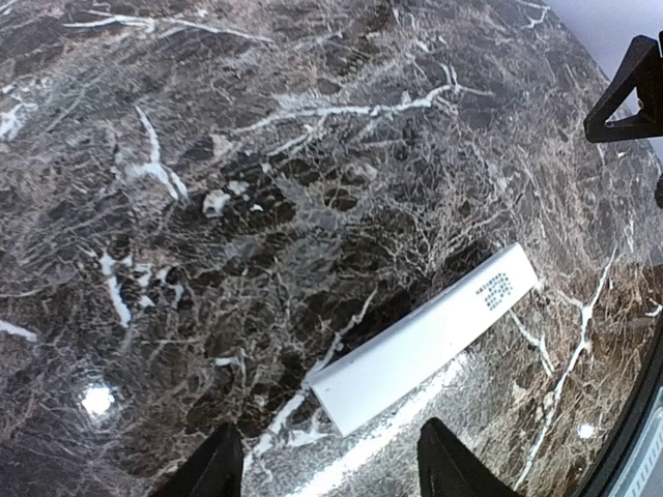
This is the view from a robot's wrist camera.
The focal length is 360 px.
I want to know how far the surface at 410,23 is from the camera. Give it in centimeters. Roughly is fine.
Close to 27 centimeters.
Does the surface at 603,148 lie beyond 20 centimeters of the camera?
Yes
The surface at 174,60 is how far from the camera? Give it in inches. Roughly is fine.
Around 8 inches.
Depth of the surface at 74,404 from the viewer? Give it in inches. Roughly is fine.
Its depth is about 5 inches.
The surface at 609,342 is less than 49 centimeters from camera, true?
Yes
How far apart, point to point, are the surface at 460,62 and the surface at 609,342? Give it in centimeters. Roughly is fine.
The distance is about 28 centimeters.
